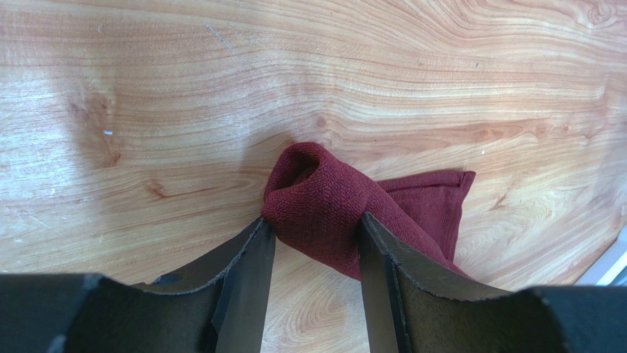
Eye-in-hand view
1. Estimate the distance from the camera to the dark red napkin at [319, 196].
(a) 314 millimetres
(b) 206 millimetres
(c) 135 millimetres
c
